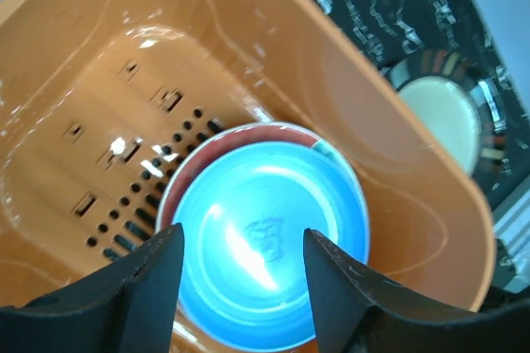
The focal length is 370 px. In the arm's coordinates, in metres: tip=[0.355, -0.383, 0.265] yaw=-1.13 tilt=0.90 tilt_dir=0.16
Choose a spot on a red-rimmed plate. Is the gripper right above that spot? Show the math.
Red-rimmed plate: at (220, 142)
Where the gripper would land: (175, 205)
Error right in the image ≈ 0.042 m
Error up in the image ≈ 0.058 m
Image right, in the arm's axes = (cos(yaw), sin(yaw)) = (cos(-1.13), sin(-1.13)) = (0.427, -0.904)
Image up, in the arm's axes = (-sin(yaw), cos(yaw)) = (0.904, 0.427)
Move = error right × image right + error up × image up = 0.042 × (0.427, -0.904) + 0.058 × (0.904, 0.427) = (0.070, -0.013) m
New position = tip + move = (0.355, -0.383) + (0.070, -0.013) = (0.425, -0.396) m
Length of the move = √(0.070² + (-0.013)²) = 0.071 m
Lined up (within 0.02 m)? 0.071 ≥ 0.02, so no
